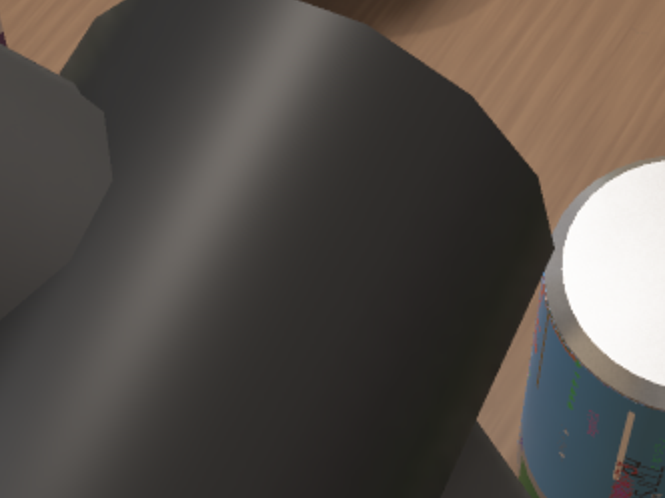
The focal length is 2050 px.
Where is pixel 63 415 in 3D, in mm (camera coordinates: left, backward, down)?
(34, -261, 21)

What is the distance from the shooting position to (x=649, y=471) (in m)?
0.502

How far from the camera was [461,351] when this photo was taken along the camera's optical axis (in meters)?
0.292

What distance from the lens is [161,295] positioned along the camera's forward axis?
270 mm

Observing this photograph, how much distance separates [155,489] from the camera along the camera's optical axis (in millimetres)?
257

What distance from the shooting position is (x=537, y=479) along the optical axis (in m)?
0.552

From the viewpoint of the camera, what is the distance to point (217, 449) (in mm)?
262

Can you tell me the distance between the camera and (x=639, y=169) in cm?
50.6

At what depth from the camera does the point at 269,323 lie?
0.271 m

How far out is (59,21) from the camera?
67.0 cm

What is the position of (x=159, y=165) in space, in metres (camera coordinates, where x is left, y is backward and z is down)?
(0.023, -0.281, -0.011)
